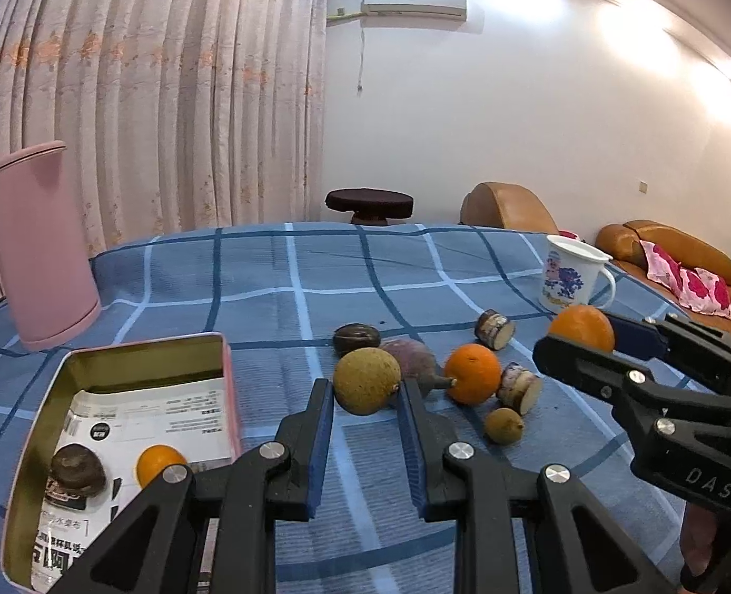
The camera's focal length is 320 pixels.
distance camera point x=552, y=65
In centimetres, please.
179.2
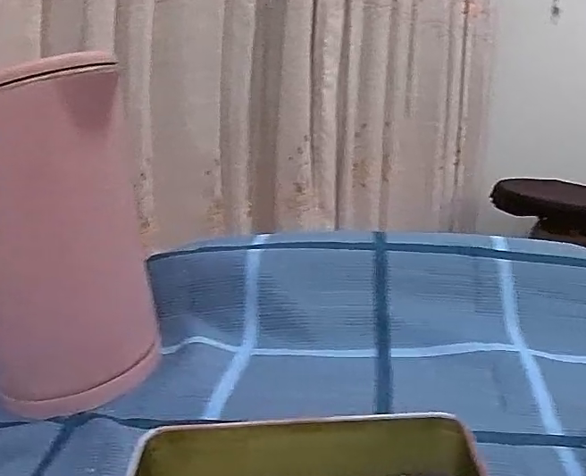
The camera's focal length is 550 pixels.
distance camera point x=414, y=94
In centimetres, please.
213.1
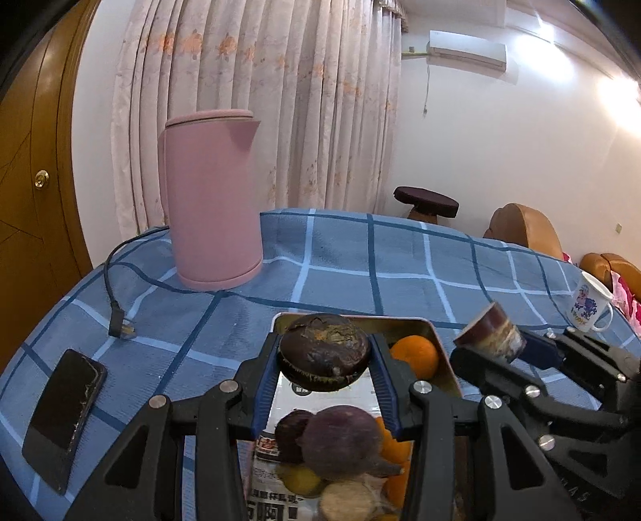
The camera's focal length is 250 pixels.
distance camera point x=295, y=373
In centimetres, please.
9.6
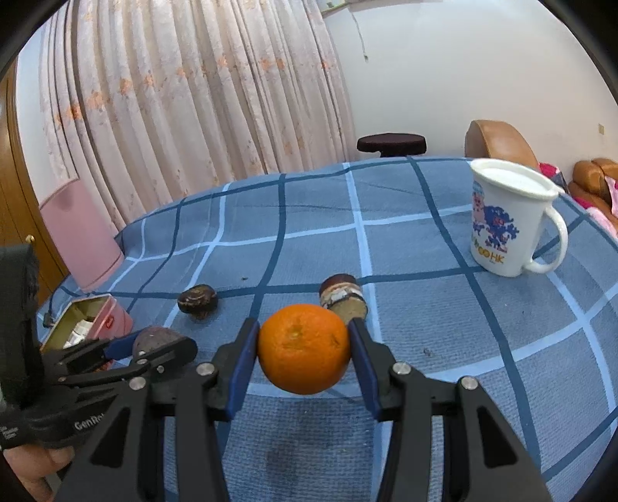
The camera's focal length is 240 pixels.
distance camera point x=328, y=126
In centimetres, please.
188.2
